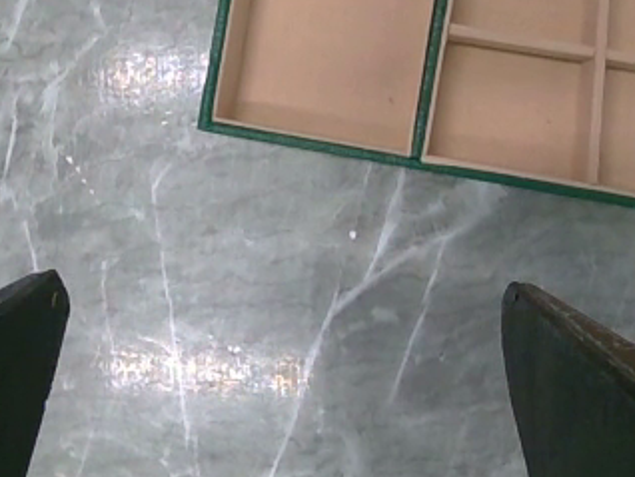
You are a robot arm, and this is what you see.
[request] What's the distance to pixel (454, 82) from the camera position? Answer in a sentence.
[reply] The z-distance from the camera to pixel (454, 82) is 25 centimetres.
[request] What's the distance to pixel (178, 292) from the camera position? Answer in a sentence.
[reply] The z-distance from the camera to pixel (178, 292) is 27 centimetres.
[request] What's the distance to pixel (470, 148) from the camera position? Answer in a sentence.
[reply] The z-distance from the camera to pixel (470, 148) is 25 centimetres.
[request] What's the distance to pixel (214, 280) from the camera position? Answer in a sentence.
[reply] The z-distance from the camera to pixel (214, 280) is 27 centimetres.
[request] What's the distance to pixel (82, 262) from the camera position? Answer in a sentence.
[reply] The z-distance from the camera to pixel (82, 262) is 27 centimetres.
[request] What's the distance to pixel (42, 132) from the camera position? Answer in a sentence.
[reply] The z-distance from the camera to pixel (42, 132) is 27 centimetres.
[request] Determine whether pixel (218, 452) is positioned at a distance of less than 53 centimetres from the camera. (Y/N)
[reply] Y.
